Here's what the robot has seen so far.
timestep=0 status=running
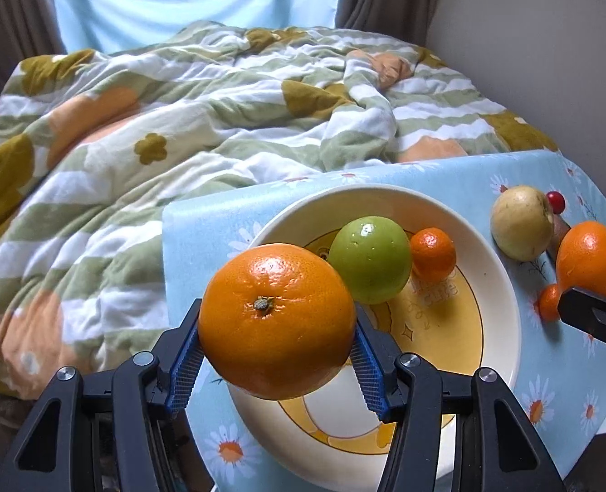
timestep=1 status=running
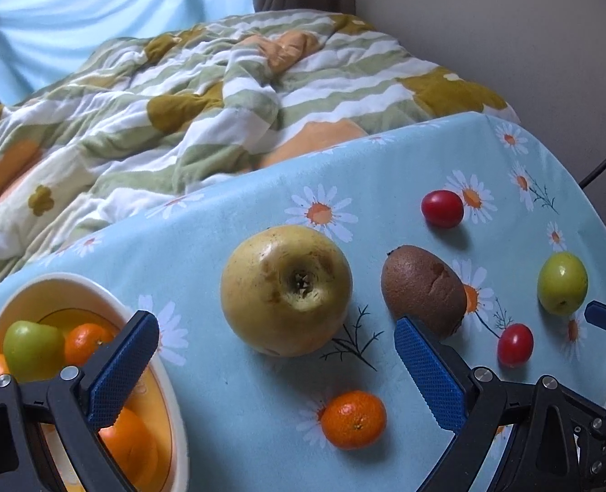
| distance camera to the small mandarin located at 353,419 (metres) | 0.122 |
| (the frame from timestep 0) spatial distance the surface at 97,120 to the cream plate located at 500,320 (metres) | 0.739 |
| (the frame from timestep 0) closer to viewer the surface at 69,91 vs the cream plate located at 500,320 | cream plate located at 500,320 |
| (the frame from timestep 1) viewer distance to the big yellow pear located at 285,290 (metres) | 0.122 |
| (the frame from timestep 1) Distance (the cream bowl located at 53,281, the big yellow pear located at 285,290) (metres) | 0.163 |
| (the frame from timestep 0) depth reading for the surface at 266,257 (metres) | 0.093 |
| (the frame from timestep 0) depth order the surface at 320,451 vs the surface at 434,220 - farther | surface at 434,220 |
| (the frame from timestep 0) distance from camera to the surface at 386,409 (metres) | 0.065 |
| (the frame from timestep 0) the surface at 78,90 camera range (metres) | 0.429 |
